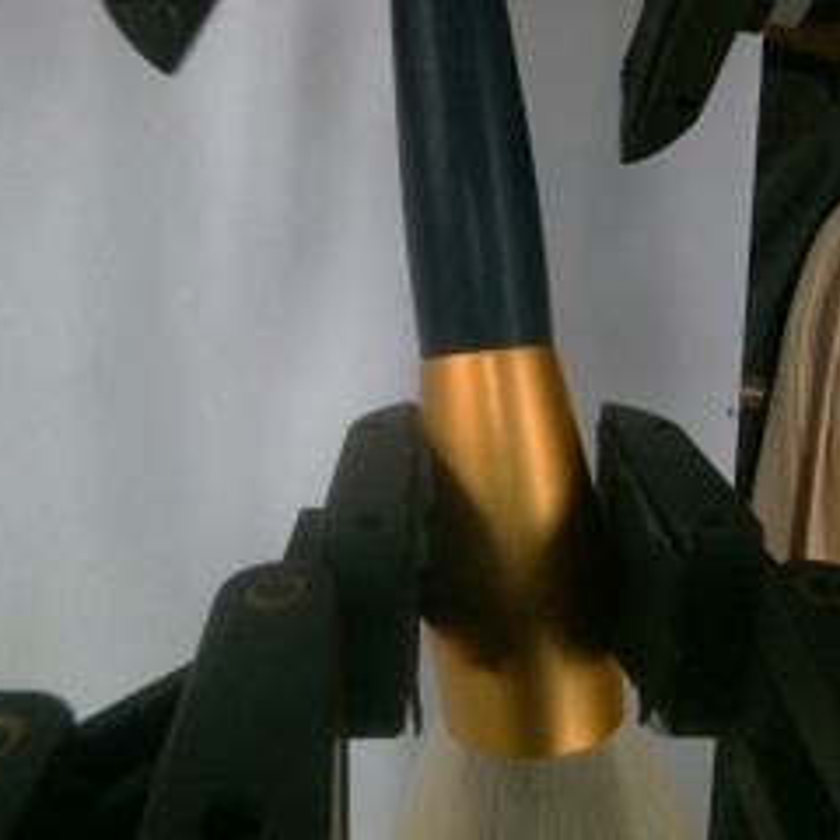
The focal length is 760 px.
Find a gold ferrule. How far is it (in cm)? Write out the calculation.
Pixel: (516, 579)
Endpoints: (503, 352), (530, 753)
Apparent size = √((530 - 503)² + (753 - 352)²) = 402 px
Real size ≈ 4.2 cm
Distance = focal length × real size / apparent size = 760 × 4.2 / 402 = 7.9 cm
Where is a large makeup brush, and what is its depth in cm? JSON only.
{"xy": [537, 677], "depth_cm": 8.0}
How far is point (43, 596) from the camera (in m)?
0.164
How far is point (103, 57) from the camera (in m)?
0.177
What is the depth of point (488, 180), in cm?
7.8
